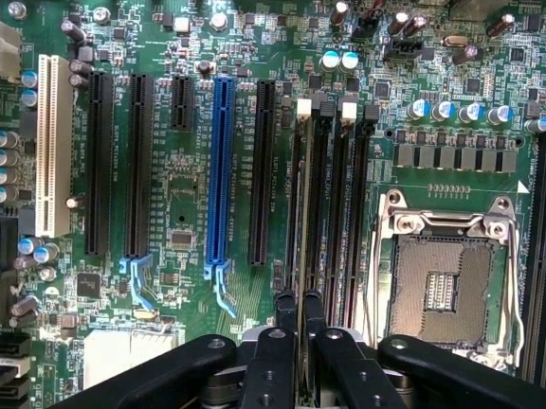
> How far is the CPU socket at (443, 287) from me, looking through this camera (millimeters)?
The CPU socket at (443, 287) is at a depth of 192mm.
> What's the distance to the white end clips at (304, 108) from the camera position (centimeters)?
In this image, the depth of the white end clips at (304, 108) is roughly 16.8cm.
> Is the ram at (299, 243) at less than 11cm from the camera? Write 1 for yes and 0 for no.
0
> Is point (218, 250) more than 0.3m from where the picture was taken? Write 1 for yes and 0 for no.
0
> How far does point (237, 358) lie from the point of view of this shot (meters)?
Along the camera's viewing axis, point (237, 358) is 0.105m out.
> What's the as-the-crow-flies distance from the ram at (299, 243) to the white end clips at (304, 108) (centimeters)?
Taking depth into account, the ram at (299, 243) and the white end clips at (304, 108) are 6.7cm apart.
